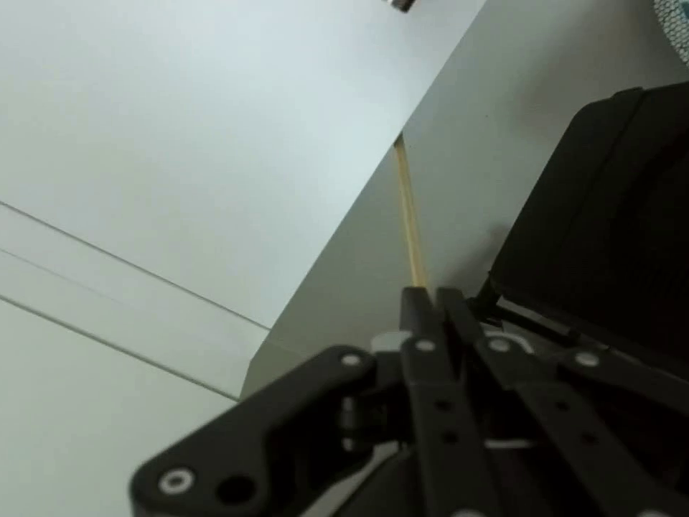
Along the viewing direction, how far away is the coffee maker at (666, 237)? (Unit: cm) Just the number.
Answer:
28.0
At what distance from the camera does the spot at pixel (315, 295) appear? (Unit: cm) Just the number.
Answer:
75.2
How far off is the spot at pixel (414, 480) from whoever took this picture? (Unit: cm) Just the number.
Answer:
7.9
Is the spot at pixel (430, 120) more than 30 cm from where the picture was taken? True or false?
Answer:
True
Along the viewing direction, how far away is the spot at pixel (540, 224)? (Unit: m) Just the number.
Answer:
0.387
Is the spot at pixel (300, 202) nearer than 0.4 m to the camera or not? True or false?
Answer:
True
